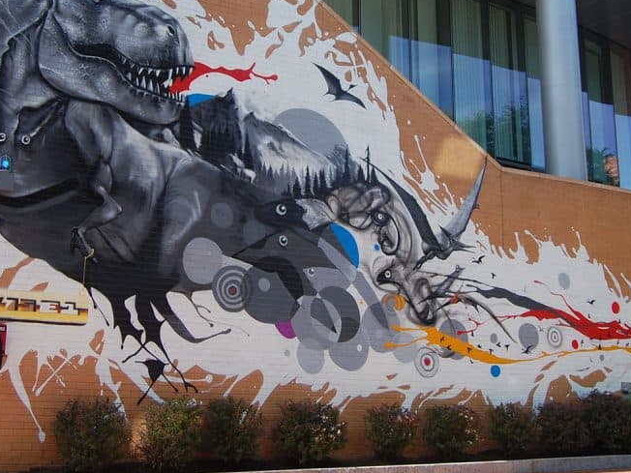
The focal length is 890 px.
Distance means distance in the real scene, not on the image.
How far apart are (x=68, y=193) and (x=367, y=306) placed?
468cm

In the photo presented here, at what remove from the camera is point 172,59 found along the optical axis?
12.1 metres

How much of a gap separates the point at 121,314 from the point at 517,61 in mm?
14232

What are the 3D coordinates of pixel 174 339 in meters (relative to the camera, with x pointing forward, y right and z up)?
(11.42, -1.81, -1.32)

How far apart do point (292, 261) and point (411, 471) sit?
3.26 m

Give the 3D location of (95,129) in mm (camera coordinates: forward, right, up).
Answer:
(11339, -2835, 1383)

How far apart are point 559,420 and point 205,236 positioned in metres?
6.25

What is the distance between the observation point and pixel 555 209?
1568cm

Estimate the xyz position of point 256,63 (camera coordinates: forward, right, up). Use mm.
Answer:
(12832, -851, 2516)

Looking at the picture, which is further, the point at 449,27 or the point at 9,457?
the point at 449,27

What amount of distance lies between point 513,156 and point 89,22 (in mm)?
12376

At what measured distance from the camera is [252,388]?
11947 millimetres

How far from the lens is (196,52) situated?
12324 mm

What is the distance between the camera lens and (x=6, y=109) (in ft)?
35.3

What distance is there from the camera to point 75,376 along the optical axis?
35.0 ft

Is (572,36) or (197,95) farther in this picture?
(572,36)

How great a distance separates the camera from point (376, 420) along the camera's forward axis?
489 inches

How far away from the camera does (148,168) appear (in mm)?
11624

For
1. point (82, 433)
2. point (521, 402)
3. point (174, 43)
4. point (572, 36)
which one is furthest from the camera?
point (572, 36)

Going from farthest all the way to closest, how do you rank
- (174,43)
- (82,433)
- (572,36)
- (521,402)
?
(572,36) > (521,402) > (174,43) > (82,433)

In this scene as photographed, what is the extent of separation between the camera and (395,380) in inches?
520

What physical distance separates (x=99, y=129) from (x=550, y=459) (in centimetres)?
781
